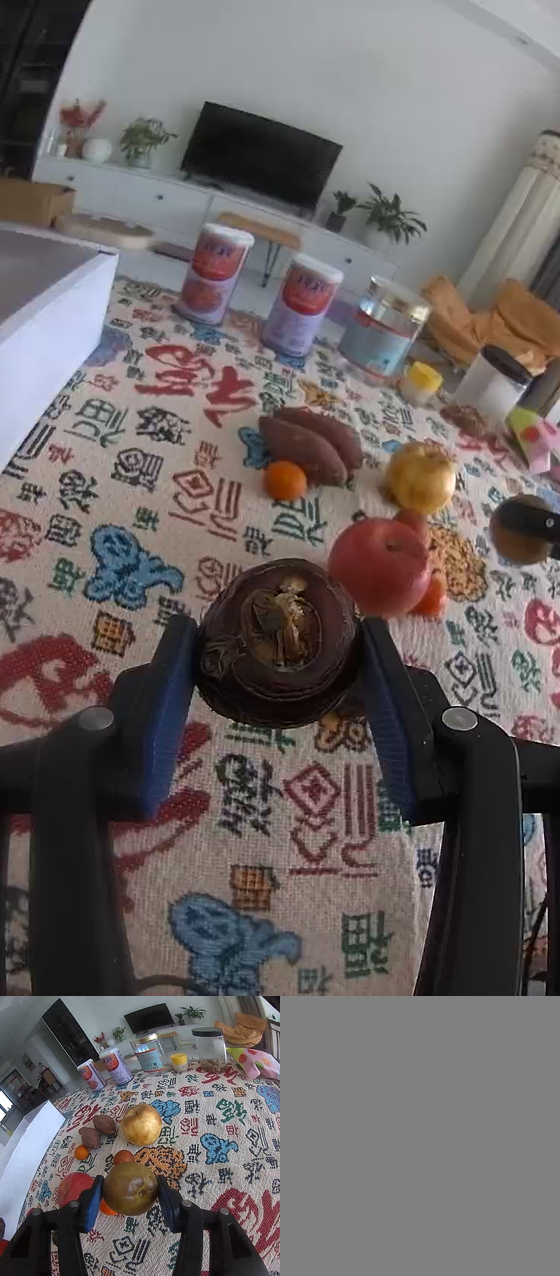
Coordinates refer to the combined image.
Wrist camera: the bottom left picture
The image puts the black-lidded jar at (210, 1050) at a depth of 9.7 inches.
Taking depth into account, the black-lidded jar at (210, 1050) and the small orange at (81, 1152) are 15.0 inches apart.
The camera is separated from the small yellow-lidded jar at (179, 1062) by 11.9 inches.
